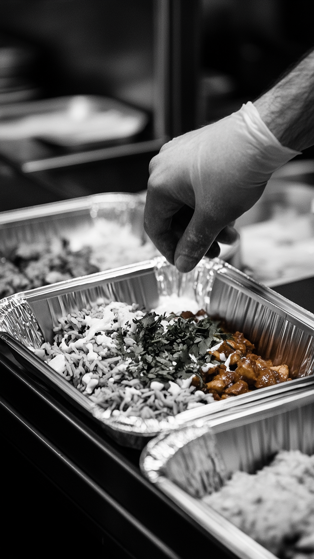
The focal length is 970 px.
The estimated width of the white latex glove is 0.09 metres.
